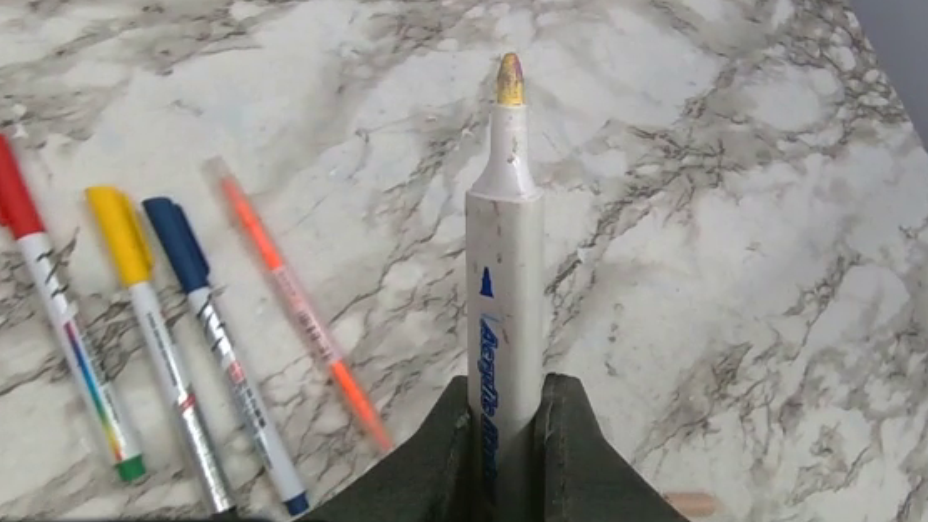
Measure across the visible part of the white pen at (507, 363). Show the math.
True span ≈ 1.2 cm
Edge pixels: (469, 365), (540, 363)
Apparent span = sqrt((540 - 469)^2 + (365 - 363)^2) = 71 px
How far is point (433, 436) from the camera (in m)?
0.108
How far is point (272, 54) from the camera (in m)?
0.344
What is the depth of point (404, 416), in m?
0.335
